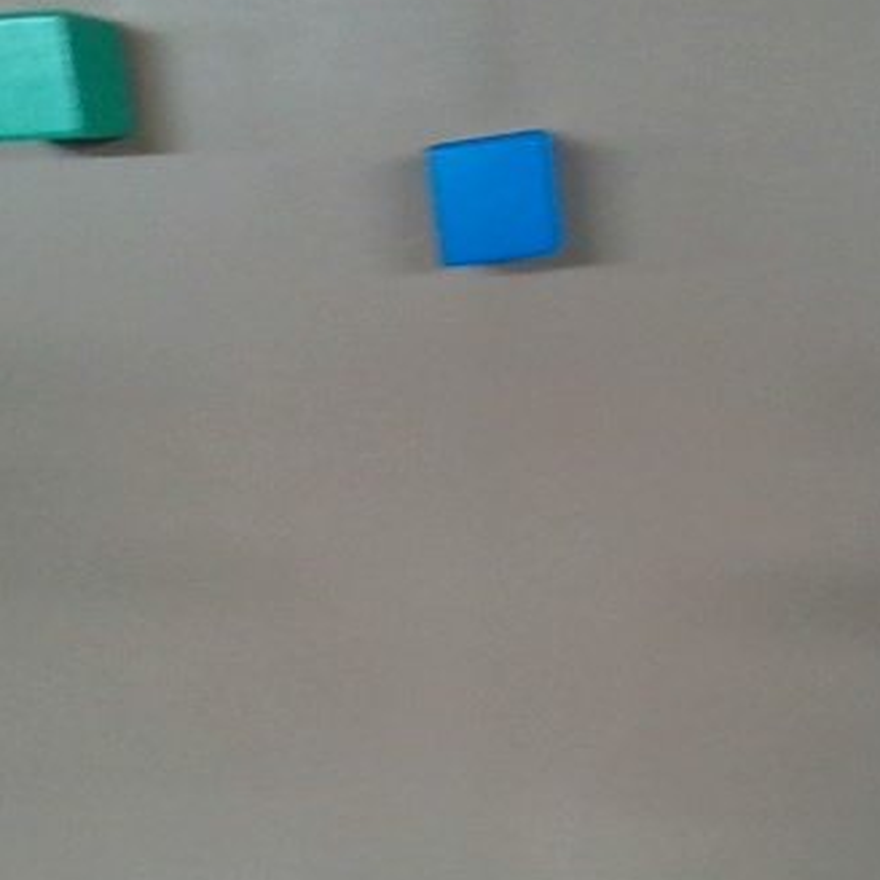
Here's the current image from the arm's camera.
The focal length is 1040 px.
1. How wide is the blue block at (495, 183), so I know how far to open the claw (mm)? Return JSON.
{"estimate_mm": 52}
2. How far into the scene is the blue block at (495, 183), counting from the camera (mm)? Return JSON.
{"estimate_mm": 427}
